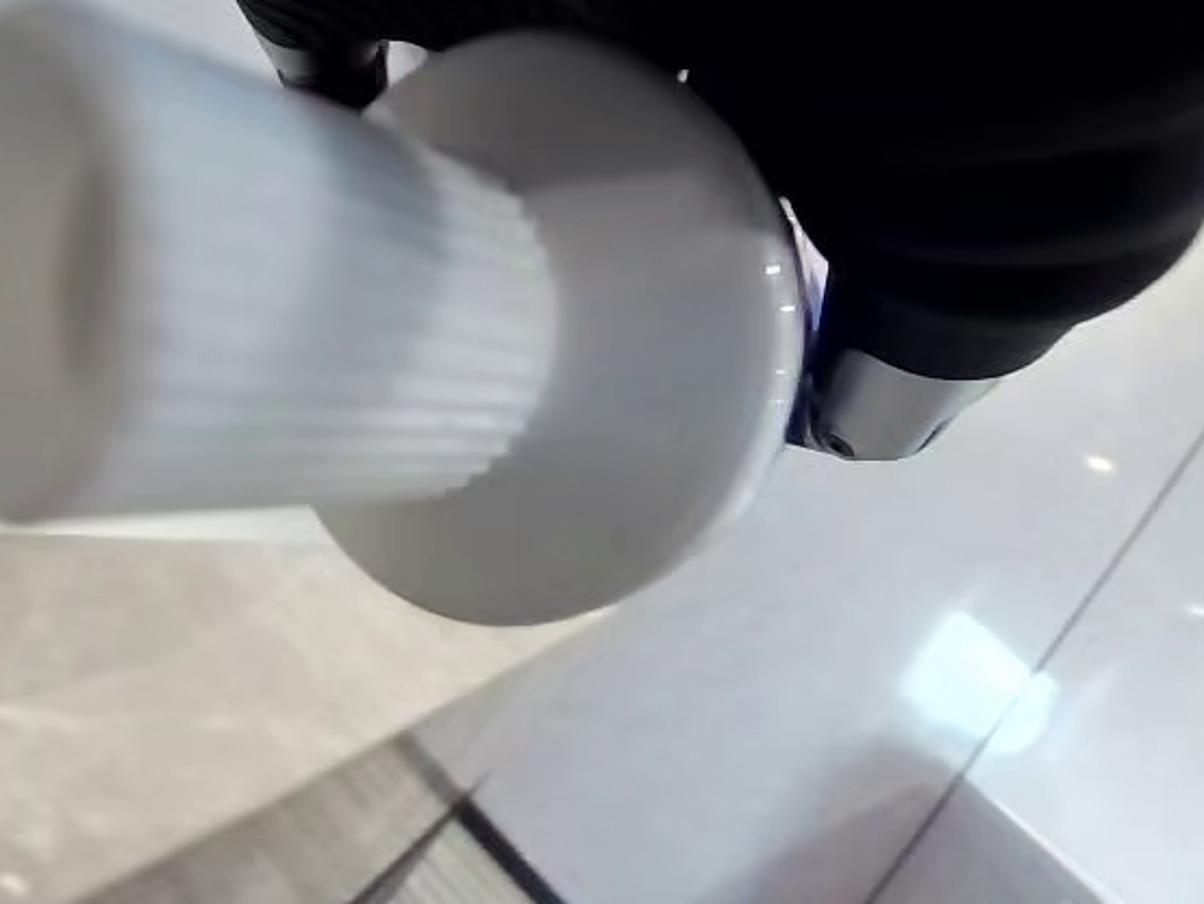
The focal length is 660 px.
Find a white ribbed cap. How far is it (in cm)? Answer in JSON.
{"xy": [231, 296], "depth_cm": 4.8}
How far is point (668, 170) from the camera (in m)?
0.06
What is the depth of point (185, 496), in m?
0.06
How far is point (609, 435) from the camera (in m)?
0.07
